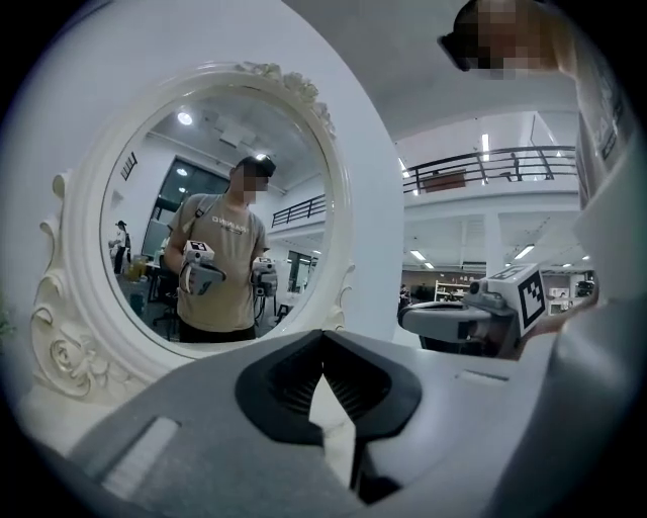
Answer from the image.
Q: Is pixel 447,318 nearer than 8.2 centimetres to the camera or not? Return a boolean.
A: false
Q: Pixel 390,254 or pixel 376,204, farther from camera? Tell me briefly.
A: Pixel 390,254.
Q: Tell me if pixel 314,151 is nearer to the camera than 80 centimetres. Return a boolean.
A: true
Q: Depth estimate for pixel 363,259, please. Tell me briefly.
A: Roughly 53.7 centimetres from the viewpoint.
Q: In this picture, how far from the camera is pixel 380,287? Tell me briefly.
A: Depth: 66.2 centimetres.
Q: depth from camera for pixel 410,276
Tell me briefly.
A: It's 458.7 centimetres away.
